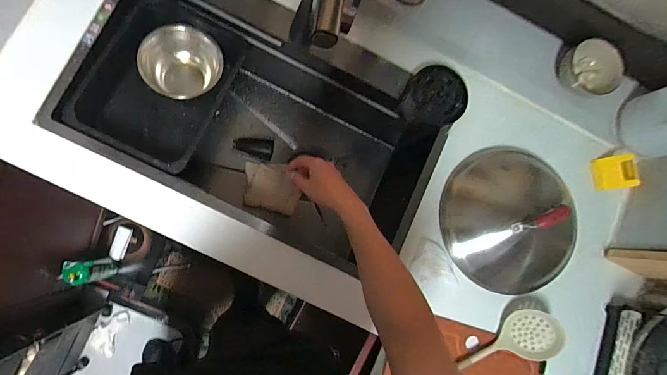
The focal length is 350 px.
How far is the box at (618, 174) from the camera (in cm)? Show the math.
Edges: (591, 175), (638, 168)
Physical span ≈ 10.6 cm
Apparent span = √((638 - 591)² + (175 - 168)²) = 48 px
Depth = focal length × physical span / apparent span = 350 × 10.6 / 48 = 77.3 cm
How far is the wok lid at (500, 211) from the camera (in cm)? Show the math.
Edges: (507, 146), (507, 295)
Physical span ≈ 29.6 cm
Apparent span = 295 - 146 = 149 px
Depth = focal length × physical span / apparent span = 350 × 29.6 / 149 = 69.5 cm
